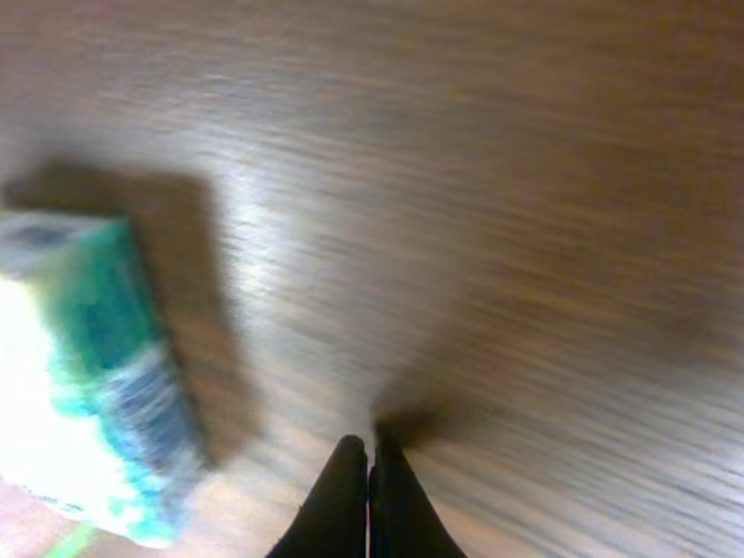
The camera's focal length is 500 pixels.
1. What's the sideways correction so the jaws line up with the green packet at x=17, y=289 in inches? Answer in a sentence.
I'd say 2.3 inches left.
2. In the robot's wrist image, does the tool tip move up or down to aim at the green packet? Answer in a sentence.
Shift up, then it points at the green packet.
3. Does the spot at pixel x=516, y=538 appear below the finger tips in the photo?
Yes.
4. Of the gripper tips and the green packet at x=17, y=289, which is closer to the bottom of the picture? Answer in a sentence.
The gripper tips are closer to the bottom edge than the green packet at x=17, y=289.
